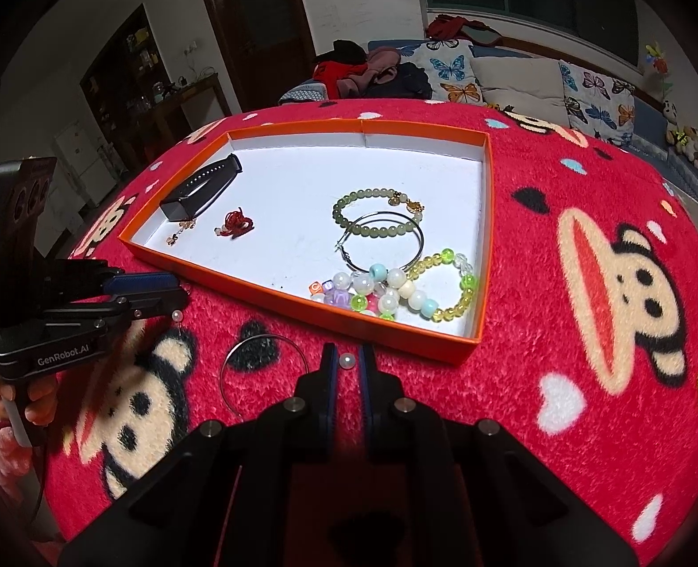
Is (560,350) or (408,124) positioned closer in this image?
(560,350)

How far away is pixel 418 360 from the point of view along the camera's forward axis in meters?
0.123

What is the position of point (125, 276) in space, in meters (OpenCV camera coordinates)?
(-0.157, -0.005, 0.143)

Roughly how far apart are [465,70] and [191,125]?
8.908ft

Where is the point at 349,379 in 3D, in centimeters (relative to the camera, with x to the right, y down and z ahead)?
(0.0, 4.6, 12.3)

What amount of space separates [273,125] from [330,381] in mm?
279

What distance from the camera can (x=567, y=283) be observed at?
0.419ft

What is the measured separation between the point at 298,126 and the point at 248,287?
8.19 inches

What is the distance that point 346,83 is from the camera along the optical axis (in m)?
1.077

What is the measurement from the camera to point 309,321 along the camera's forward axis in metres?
0.134

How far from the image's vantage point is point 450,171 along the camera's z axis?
20.0cm

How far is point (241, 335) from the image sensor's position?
14.4 cm

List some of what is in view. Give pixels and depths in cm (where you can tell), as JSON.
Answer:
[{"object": "orange tray", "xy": [476, 330], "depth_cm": 9.6}, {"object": "red knotted charm", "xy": [235, 228], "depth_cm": 19.0}, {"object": "white pearl", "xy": [346, 360], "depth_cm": 12.7}, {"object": "black smart band", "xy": [201, 186]}, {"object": "fuzzy red cloth", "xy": [569, 392], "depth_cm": 9.4}, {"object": "large silver hoop", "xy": [264, 370]}]

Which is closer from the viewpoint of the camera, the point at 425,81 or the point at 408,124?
the point at 408,124

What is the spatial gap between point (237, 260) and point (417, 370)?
0.137 meters

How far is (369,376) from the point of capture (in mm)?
96

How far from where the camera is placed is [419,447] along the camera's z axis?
5.8cm

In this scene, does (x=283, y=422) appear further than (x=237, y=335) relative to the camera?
No
